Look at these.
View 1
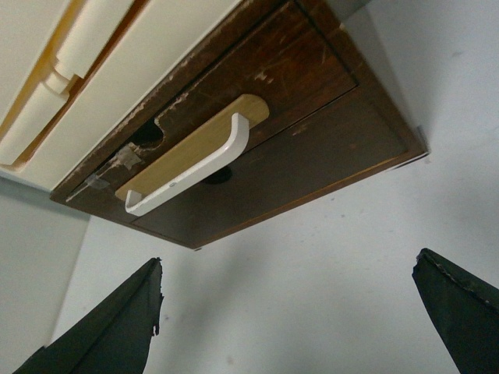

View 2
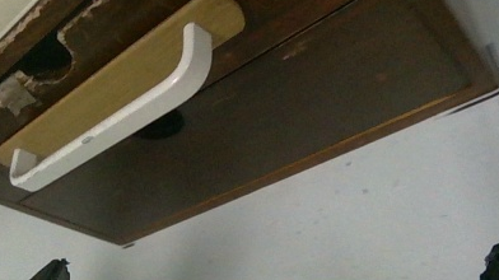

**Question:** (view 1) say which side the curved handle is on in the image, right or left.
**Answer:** left

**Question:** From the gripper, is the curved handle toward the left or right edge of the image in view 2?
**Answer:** left

